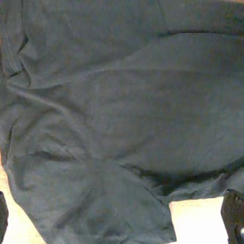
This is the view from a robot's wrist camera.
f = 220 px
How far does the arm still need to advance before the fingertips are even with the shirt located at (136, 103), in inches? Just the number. 10.2
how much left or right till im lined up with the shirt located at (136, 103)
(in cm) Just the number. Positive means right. 3.1
